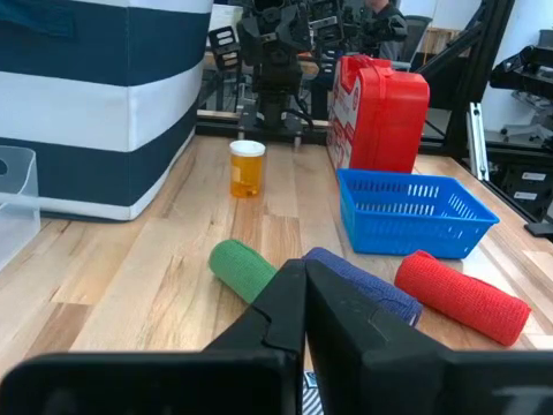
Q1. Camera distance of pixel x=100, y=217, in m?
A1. 0.410 meters

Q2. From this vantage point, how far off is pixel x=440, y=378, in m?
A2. 0.037 meters

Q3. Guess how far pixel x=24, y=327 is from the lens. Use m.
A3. 0.273 meters

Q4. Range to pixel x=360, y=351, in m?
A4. 0.059 meters

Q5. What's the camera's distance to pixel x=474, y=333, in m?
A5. 0.315 meters

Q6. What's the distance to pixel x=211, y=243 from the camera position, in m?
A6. 0.395 meters

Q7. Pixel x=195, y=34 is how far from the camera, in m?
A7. 0.467 meters

